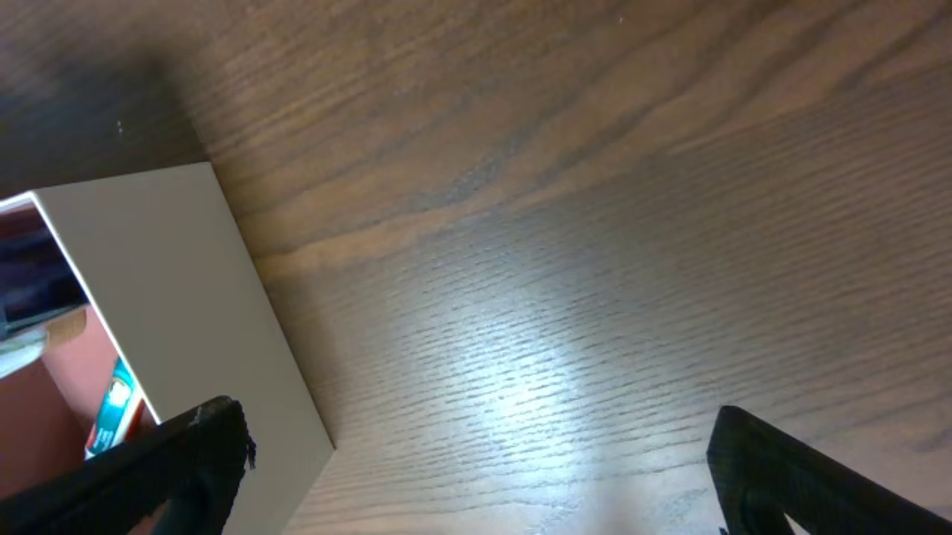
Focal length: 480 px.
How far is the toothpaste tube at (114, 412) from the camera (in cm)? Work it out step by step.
Physical span ≈ 2.3 cm
Edges: (101, 407), (137, 421)
Span in the image = √((137 - 101)² + (421 - 407)²) = 39 px
Depth = focal length × physical span / span in the image = 480 × 2.3 / 39 = 28.3 cm
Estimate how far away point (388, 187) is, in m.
0.243
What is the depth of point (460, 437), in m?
0.283
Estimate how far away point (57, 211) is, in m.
0.176
